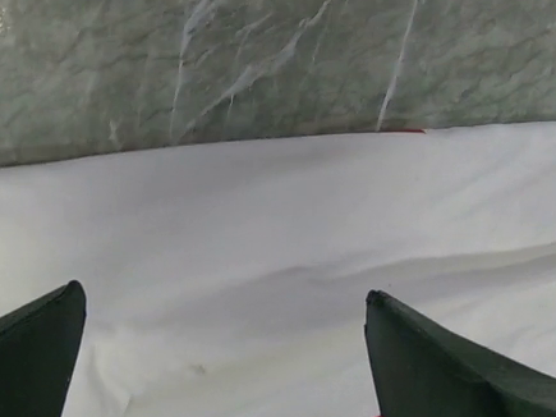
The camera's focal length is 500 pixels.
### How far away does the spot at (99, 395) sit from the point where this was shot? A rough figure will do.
25 centimeters

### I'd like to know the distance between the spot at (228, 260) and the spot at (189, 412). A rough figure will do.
9 centimeters

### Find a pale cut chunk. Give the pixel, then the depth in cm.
There isn't a pale cut chunk in this view.

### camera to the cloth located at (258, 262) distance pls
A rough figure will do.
26 centimeters

